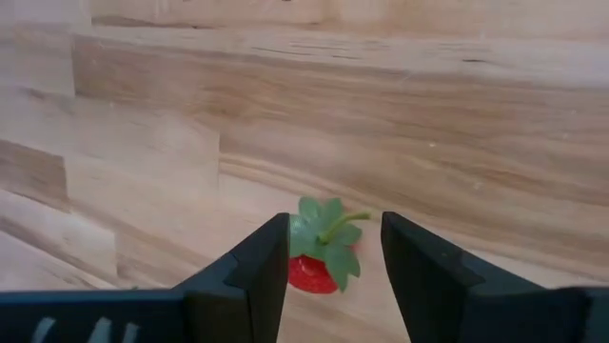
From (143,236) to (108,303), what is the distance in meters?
0.188

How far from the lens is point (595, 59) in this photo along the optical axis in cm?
9.1

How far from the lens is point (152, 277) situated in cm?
20.3

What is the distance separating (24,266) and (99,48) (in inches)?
9.09

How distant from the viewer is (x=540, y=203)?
0.339 ft

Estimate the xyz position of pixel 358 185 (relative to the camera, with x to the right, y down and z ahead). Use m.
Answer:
(0.021, 0.005, 0.131)

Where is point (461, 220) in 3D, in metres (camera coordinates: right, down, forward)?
(0.057, 0.018, 0.116)

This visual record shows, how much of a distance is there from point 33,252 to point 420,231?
33.1 cm

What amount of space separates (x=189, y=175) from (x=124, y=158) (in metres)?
0.056

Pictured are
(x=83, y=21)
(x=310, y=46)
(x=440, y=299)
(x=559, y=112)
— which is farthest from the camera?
(x=83, y=21)

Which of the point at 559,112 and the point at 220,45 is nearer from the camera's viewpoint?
the point at 559,112

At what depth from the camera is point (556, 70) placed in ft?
0.313

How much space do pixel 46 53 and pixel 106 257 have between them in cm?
14.7

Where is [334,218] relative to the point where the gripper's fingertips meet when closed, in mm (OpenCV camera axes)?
(0, 1, 22)

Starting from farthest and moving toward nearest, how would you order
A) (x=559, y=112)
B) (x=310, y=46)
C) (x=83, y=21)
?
(x=83, y=21) → (x=310, y=46) → (x=559, y=112)

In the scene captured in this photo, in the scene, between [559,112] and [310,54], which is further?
[310,54]

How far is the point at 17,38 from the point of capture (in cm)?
21.8

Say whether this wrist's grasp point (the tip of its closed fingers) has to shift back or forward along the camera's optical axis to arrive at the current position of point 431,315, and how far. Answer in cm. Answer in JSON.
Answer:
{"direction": "back", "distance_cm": 3.7}

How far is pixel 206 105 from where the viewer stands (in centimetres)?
15.8

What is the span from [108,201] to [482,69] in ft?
0.750

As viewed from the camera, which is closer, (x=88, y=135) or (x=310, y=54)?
(x=310, y=54)

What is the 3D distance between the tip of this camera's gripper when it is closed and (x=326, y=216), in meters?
0.022

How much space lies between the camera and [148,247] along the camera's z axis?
0.199m

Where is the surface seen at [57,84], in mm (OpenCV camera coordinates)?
(-172, -61, 208)

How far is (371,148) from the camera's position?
0.413 feet

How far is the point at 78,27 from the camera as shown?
0.620ft

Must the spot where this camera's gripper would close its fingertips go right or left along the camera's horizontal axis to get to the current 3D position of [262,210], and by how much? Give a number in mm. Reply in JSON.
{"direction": "left", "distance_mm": 34}
